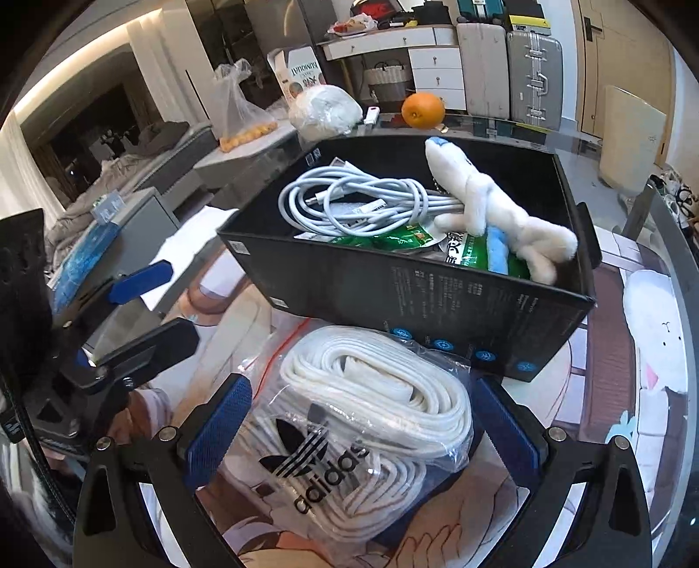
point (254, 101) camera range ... 1.976 m
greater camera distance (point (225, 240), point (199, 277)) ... point (199, 277)
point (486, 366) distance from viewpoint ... 0.123 m
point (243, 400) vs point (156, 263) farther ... point (156, 263)
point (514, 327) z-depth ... 0.089 m
